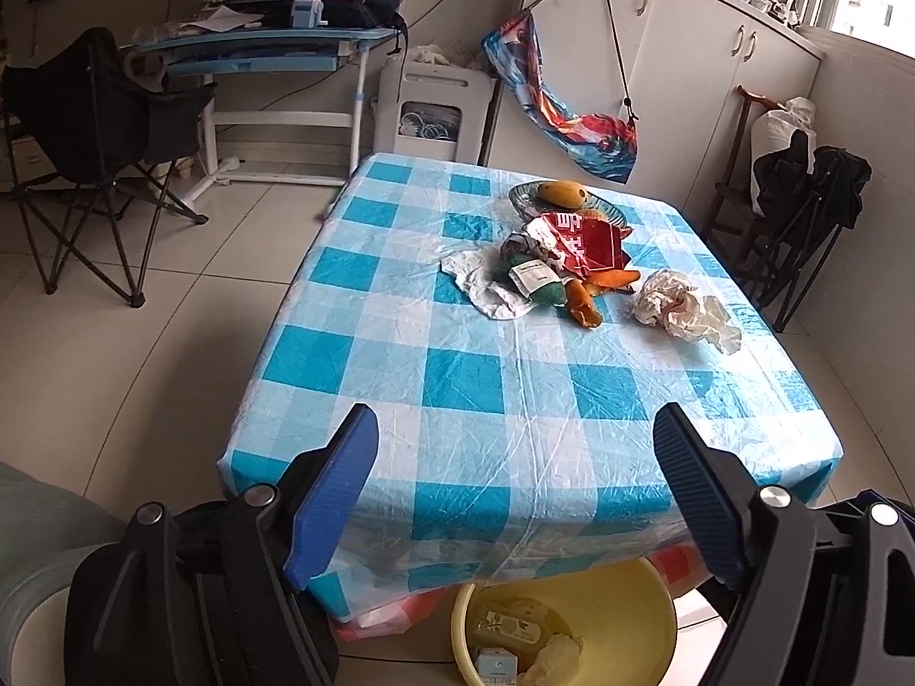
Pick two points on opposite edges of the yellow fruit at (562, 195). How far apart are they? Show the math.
Actual size ≈ 6.7 cm
Endpoints: (538, 195), (588, 195)
Apparent size = 588 - 538 = 50 px
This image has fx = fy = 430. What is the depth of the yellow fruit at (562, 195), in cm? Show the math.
Distance = focal length * actual size / apparent size = 430 * 6.7 / 50 = 57.6 cm
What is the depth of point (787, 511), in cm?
6.2
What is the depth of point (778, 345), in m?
0.405
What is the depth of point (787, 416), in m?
0.316
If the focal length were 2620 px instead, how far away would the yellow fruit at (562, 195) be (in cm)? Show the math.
Distance = focal length * actual size / apparent size = 2620 * 6.7 / 50 = 351.1 cm
